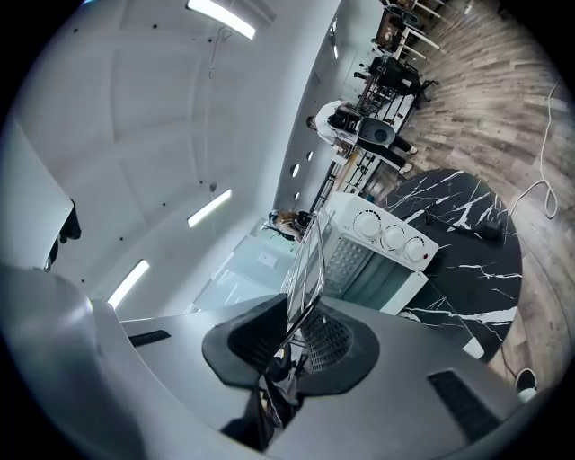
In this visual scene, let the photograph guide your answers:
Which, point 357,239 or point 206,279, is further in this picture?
point 206,279

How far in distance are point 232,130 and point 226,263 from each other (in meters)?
3.221

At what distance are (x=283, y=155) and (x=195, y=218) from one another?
239.7 centimetres

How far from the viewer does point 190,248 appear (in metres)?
2.945

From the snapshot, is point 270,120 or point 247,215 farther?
point 247,215

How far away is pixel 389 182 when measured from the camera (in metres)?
1.908

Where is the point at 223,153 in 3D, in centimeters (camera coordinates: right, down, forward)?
(-173.9, -187.1, 288.4)

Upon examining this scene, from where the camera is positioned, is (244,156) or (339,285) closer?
(339,285)

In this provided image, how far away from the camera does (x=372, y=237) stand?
23.1cm

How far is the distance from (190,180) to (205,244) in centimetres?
165.5

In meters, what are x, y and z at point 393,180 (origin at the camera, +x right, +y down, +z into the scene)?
(1.577, -0.766, 1.784)

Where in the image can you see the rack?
(310, 256)

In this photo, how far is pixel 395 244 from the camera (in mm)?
211

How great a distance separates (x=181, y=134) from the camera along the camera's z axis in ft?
5.812

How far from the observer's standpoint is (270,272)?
10.458 ft

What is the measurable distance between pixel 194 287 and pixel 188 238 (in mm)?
1247

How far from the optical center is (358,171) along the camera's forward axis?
115.30 inches

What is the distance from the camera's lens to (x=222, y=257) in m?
3.102
